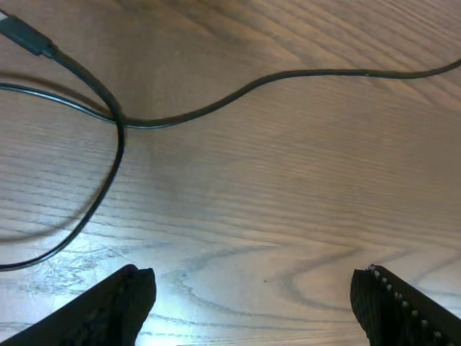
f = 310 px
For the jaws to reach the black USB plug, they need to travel 16.2 cm to the left, 6.6 cm up and 16.2 cm forward.
